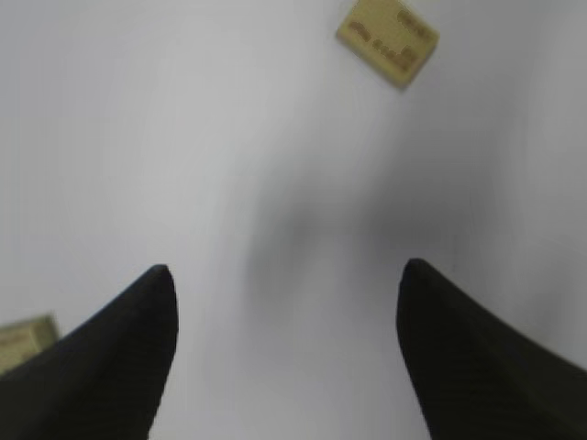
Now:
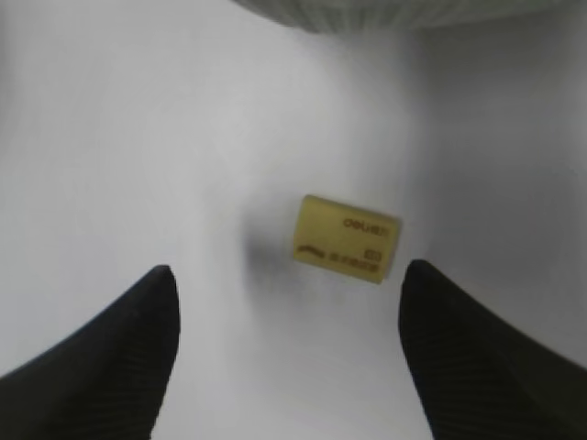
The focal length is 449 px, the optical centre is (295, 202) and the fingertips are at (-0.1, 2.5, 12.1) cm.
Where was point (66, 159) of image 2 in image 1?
out of view
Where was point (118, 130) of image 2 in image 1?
out of view
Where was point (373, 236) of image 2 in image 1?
[416, 39]
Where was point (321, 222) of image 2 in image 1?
[378, 7]
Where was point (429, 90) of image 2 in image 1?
out of view
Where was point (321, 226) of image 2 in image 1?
[378, 10]
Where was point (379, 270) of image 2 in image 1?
[408, 71]
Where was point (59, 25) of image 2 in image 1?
out of view
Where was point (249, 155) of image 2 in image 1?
out of view
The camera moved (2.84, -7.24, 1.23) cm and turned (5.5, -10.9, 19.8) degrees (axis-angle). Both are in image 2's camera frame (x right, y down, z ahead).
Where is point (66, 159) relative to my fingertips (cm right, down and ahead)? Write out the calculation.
Match in image 1: out of view, so can't triangulate
Depth by eye: about 16.3 cm
Right of the camera = (x - centre x) * depth / focal length = (66 - 295) * 16.3 / 449 = -8.3 cm
Down from the camera = (y - centre y) * depth / focal length = (159 - 202) * 16.3 / 449 = -1.6 cm
Offset = (right, down, depth) - fingertips = (-8.3, -1.6, 16.3) - (-0.1, 2.5, 12.1) = (-8.2, -4.1, 4.2) cm
Would closing now pinch that exact spot? no
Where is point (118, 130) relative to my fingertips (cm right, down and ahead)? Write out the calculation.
Match in image 1: out of view, so can't triangulate
Depth by eye: about 15.9 cm
Right of the camera = (x - centre x) * depth / focal length = (118 - 295) * 15.9 / 449 = -6.3 cm
Down from the camera = (y - centre y) * depth / focal length = (130 - 202) * 15.9 / 449 = -2.5 cm
Offset = (right, down, depth) - fingertips = (-6.3, -2.5, 15.9) - (-0.1, 2.5, 12.1) = (-6.2, -5.0, 3.8) cm
Would closing now pinch that exact spot? no
